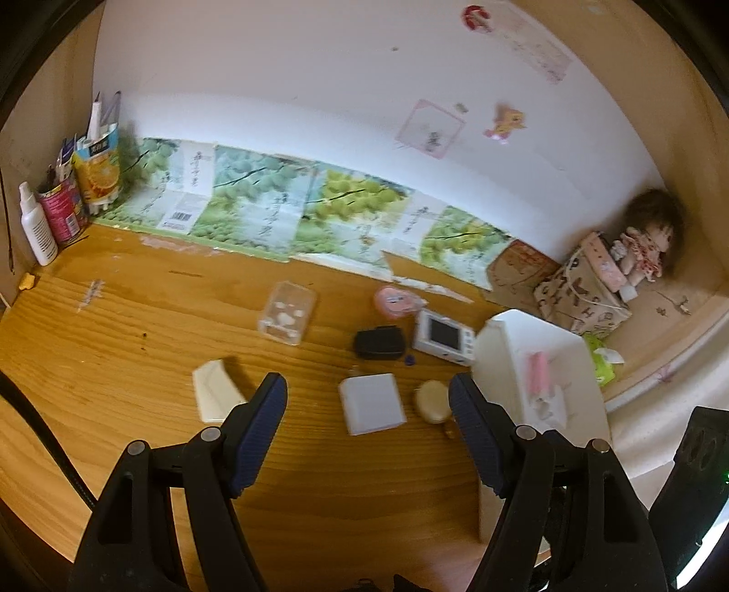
Question: What's the camera's distance to the spot at (431, 408)?
A: 22.5in
B: 11.5in
C: 5.9in
D: 3.0in
Answer: B

Question: Depth to the spot at (540, 140), please.
A: 23.0in
B: 11.9in
C: 84.9in
D: 44.1in
Answer: B

Question: What's the camera's distance to the spot at (355, 94)?
A: 18.3in
B: 6.5in
C: 10.9in
D: 3.9in
Answer: C

